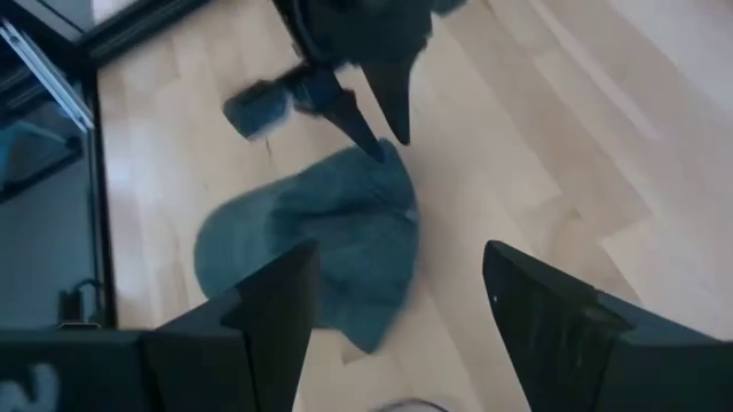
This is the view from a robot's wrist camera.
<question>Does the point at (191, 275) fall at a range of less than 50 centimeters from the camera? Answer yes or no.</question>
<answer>yes</answer>
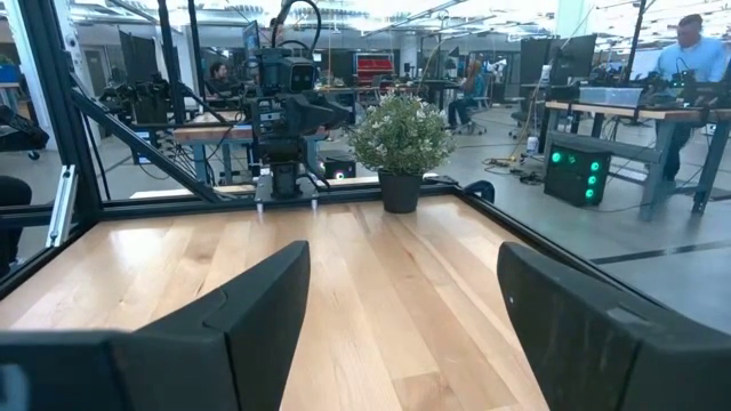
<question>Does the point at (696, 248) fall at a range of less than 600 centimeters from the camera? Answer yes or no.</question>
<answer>yes</answer>
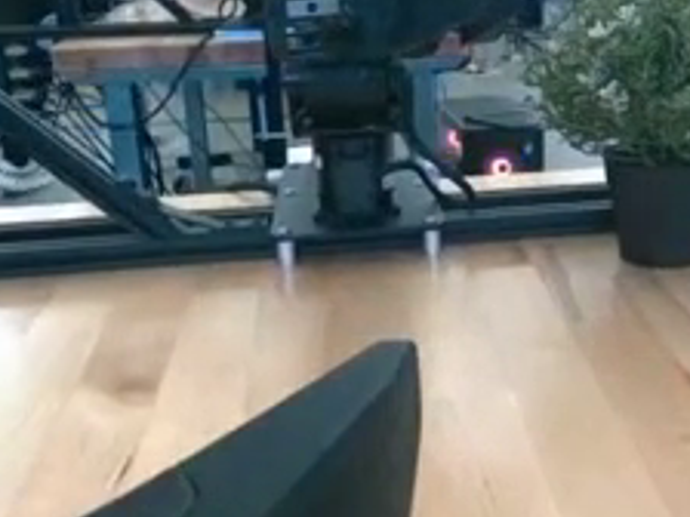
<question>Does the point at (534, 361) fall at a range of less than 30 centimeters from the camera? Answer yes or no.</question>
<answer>no</answer>
